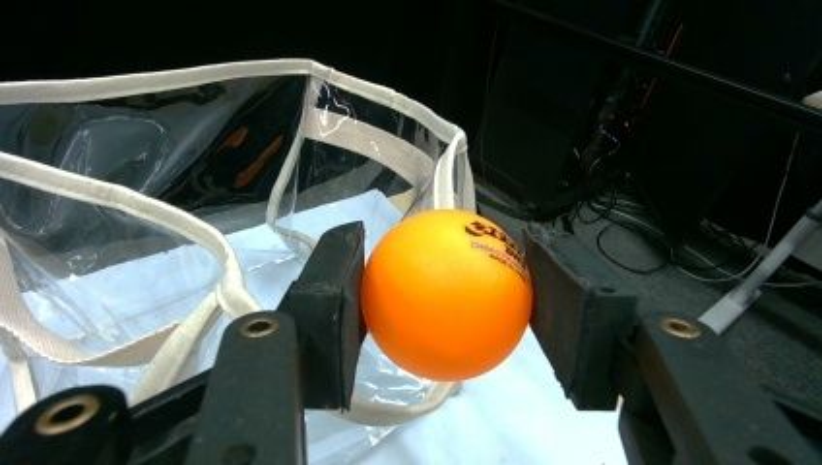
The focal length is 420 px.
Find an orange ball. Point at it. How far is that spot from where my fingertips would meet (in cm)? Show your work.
Where the fingertips would meet: at (443, 256), depth ≈ 11.2 cm
Orange ball: at (446, 295), depth ≈ 8.3 cm
Forward = object depth - fingertip depth = 8.3 - 11.2 = -2.9 cm
Right of the fingertips ≈ -0.2 cm
Down from the fingertips ≈ 0.6 cm
Distance = sqrt(forward^2 + right^2 + down^2) = sqrt((-2.9)^2 + (-0.2)^2 + 0.6^2) = 3.0 cm
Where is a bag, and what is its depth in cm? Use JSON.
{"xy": [183, 173], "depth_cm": 30.1}
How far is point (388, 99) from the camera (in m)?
0.306
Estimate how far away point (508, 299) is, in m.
0.086
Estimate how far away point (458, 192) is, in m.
0.223
